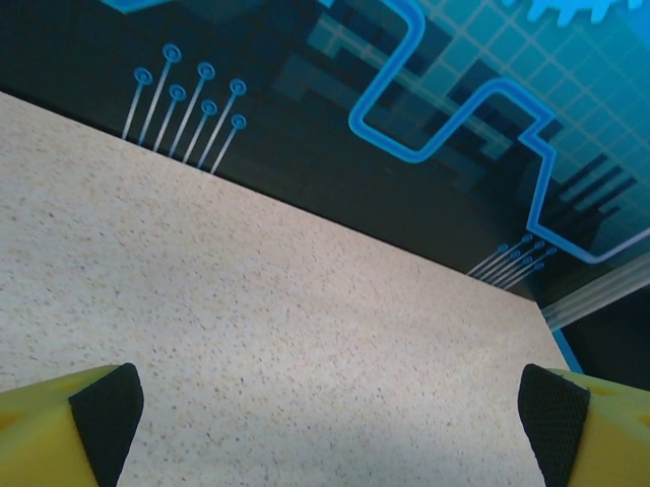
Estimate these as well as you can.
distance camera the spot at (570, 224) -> ~66.9 centimeters
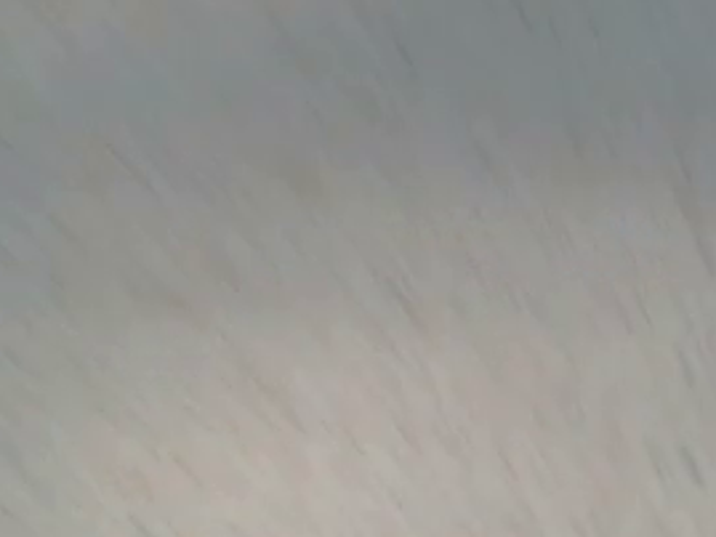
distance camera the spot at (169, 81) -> ~43.6 centimeters
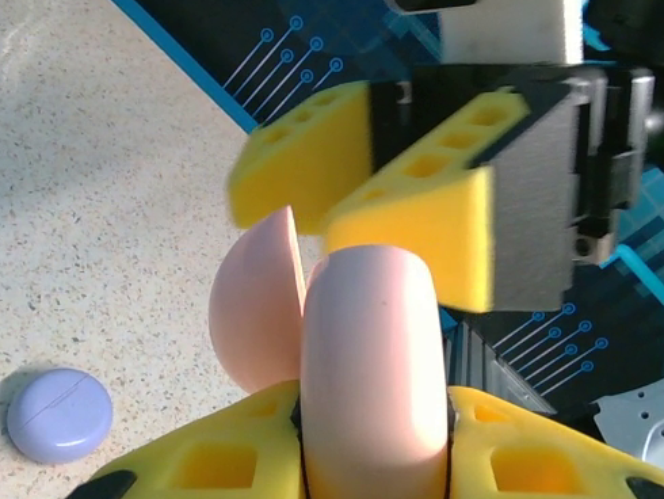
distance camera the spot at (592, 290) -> ~70.5 centimeters
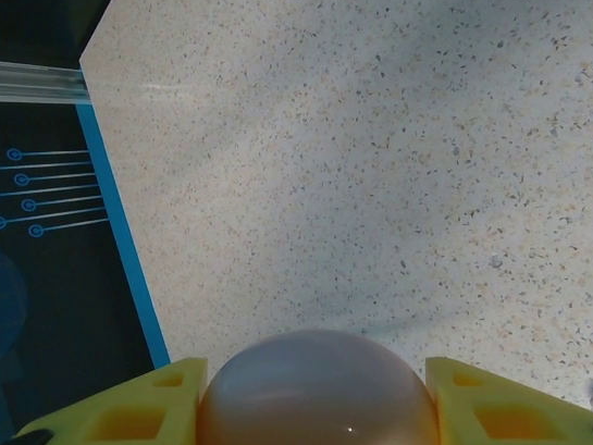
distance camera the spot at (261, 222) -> ~39.5 centimeters
